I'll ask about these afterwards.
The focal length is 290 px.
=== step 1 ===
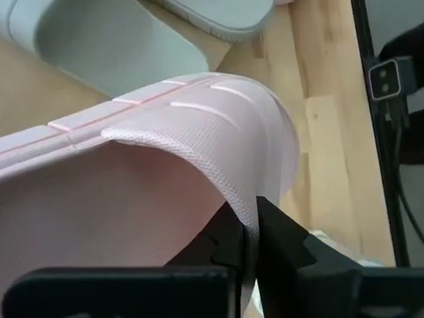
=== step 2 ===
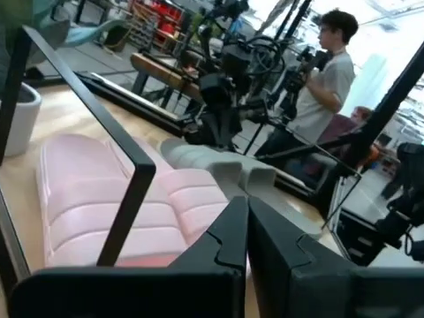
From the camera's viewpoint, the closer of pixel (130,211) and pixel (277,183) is pixel (130,211).
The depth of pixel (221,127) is 24.5 inches.
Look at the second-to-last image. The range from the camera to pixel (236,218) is 3.2 inches.
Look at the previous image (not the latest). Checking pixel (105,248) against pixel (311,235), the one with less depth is pixel (311,235).
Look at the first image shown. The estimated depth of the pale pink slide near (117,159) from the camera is 4.5 inches.
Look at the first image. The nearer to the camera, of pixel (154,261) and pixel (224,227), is pixel (224,227).
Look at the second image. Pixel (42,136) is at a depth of 17.9 inches.
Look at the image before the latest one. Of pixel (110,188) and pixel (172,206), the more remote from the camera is pixel (172,206).
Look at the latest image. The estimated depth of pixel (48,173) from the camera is 10.2 inches.
